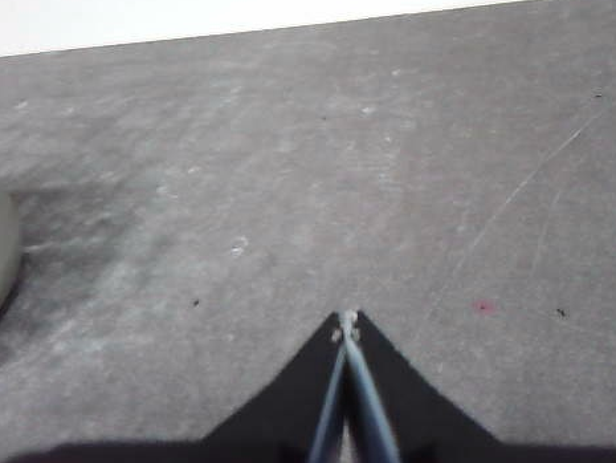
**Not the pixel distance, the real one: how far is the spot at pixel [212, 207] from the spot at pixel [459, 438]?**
My estimate is 36.2 cm.

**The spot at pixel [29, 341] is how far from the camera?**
34.6 cm, roughly.

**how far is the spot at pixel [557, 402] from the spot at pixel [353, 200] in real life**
Close to 19.4 cm.

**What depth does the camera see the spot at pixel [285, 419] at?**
Maybe 8.5 cm.

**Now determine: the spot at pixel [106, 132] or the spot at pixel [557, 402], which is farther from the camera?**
The spot at pixel [106, 132] lies farther out.

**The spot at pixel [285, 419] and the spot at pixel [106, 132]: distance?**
Around 54.3 cm.

